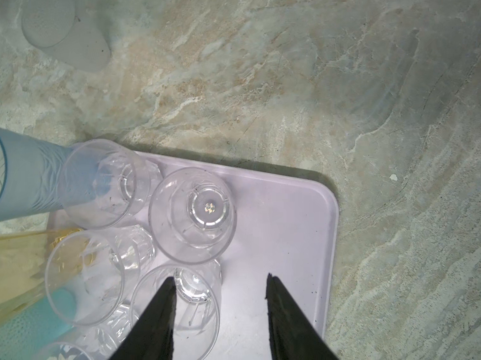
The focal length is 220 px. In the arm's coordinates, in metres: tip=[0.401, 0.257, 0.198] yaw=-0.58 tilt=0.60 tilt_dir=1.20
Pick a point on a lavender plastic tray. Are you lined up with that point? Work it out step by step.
Lavender plastic tray: pixel (283, 243)
Where the gripper would land if lowered straight down: (233, 240)
Gap right in the image: about 0.056 m
Gap up in the image: about -0.020 m
Image right, in the arm's axes = (cos(yaw), sin(yaw)) = (cos(-0.58), sin(-0.58)) = (0.836, -0.548)
Image up, in the arm's axes = (-sin(yaw), cos(yaw)) = (0.548, 0.836)
Move = gap right * image right + gap up * image up = 0.056 * (0.836, -0.548) + (-0.020) * (0.548, 0.836) = (0.036, -0.047) m
Goal = tip + move = (0.401, 0.257) + (0.036, -0.047) = (0.437, 0.210) m
Distance to move = sqrt(0.036^2 + (-0.047)^2) = 0.059 m
Lined up (within 0.02 m)? 0.059 >= 0.02, so no
